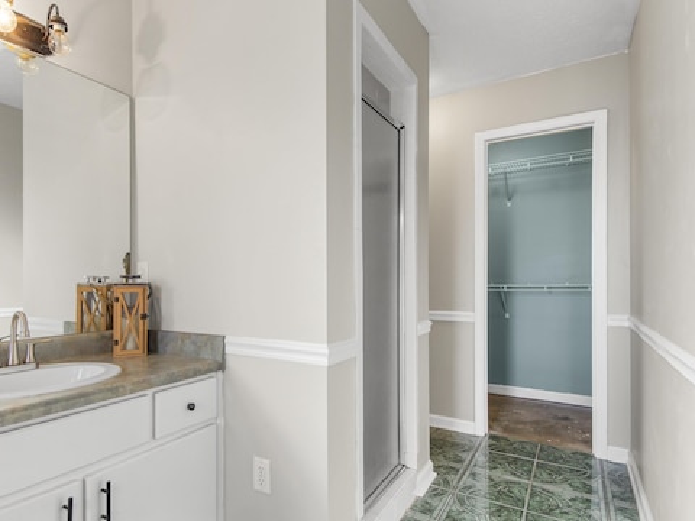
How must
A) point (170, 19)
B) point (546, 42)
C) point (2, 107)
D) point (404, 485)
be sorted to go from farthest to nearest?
point (546, 42), point (404, 485), point (170, 19), point (2, 107)

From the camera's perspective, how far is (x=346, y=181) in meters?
1.73

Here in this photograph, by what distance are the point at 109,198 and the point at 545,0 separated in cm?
243

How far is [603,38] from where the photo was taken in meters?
2.86

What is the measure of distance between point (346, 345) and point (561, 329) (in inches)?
130

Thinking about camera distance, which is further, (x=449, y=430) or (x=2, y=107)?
(x=449, y=430)

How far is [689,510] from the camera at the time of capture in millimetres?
1492

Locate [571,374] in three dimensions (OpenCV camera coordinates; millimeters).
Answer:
(2020, 1039, 4322)

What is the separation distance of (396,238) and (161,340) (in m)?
1.32

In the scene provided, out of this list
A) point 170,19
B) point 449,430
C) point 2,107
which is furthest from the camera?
point 449,430

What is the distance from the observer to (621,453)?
9.81 ft

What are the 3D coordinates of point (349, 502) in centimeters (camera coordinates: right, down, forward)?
(0, 94, 174)

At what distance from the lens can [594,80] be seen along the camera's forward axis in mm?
3116

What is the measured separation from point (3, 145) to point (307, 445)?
158 centimetres

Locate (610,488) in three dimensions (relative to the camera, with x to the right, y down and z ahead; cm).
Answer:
(143, 126, 262)

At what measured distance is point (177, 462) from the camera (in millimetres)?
1539

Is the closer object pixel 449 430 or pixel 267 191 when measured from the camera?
pixel 267 191

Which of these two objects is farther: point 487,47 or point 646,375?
point 487,47

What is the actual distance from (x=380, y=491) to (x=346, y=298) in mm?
1083

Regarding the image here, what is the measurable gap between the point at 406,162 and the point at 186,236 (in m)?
1.32

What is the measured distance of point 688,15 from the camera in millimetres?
1503

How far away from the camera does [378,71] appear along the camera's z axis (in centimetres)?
234

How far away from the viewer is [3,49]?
1551 mm
